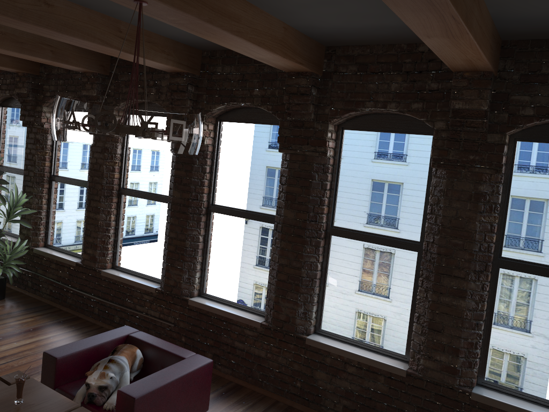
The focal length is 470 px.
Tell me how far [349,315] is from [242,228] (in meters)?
1.44

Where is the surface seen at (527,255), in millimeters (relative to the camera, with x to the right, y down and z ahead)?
(1963, 550, 3680)

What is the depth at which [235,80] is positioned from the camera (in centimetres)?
487

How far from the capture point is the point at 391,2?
7.31 feet

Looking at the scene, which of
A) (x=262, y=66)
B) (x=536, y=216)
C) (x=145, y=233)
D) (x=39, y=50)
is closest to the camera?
(x=536, y=216)

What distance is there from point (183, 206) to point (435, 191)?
8.93 feet

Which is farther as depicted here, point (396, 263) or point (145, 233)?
point (145, 233)

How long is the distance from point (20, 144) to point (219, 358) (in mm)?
4714

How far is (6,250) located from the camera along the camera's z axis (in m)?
6.46

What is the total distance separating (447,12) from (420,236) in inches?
89.7

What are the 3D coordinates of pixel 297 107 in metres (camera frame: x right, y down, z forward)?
(0.21, -0.70, 4.33)

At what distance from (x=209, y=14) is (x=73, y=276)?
15.2ft

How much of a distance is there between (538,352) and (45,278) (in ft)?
19.5

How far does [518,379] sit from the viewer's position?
12.1 feet

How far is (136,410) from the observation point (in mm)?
3296

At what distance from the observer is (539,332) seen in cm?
362

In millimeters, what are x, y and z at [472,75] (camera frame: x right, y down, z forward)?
(1462, -798, 3505)

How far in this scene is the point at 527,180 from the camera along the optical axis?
368 centimetres

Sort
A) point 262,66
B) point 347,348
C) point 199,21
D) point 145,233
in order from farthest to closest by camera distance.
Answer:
point 145,233 → point 262,66 → point 347,348 → point 199,21

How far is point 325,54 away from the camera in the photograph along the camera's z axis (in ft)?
14.2

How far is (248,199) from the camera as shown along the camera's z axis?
5056 millimetres

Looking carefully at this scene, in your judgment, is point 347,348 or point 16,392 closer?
point 16,392

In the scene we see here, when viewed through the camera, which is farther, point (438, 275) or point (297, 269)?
point (297, 269)
